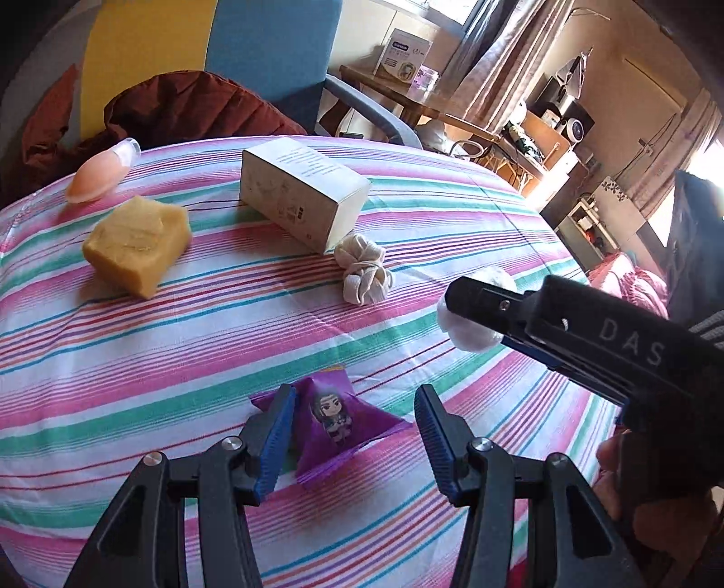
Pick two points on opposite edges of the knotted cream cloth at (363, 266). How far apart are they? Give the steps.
True size ≈ 5.3 cm
Edge pixels: (356, 233), (372, 304)
Size in the image = √((372 − 356)² + (304 − 233)²) = 73 px
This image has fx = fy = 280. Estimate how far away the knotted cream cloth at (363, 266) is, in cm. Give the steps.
Distance = focal length × true size / size in the image = 280 × 5.3 / 73 = 20.3 cm
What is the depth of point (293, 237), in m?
0.210
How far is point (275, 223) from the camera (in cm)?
21.3
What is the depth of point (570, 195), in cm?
167.7
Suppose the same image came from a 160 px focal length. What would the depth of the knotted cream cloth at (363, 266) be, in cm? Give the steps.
Distance = focal length × true size / size in the image = 160 × 5.3 / 73 = 11.6 cm
